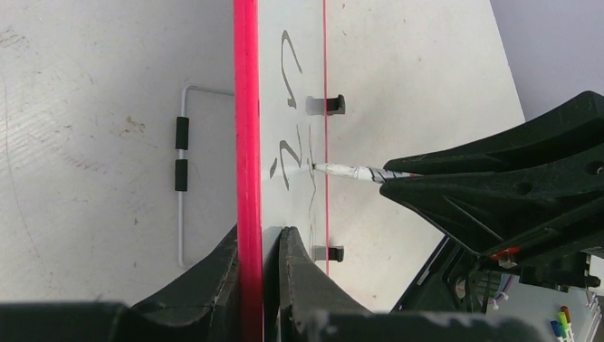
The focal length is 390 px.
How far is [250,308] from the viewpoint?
3.74 inches

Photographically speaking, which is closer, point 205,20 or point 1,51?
point 1,51

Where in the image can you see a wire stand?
(183, 175)

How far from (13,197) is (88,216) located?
1.91 inches

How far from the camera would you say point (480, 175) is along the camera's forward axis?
0.766 ft

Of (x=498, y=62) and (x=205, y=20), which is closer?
(x=205, y=20)

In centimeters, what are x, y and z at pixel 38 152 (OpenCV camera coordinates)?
(-18.1, -1.3, 25.7)

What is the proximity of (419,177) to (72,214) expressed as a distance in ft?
0.786

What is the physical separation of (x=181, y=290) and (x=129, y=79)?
0.259 meters

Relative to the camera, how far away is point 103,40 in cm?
28.5

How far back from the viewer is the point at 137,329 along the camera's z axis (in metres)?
0.039

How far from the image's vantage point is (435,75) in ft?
1.798

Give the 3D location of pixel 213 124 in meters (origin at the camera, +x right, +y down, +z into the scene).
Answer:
(-0.078, -0.040, 0.340)

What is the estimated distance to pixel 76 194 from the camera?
27.1cm

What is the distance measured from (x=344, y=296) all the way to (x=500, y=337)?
0.048m

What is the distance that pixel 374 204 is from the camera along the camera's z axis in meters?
0.469

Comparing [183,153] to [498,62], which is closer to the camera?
[183,153]

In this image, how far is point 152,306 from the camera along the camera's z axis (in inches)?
2.81
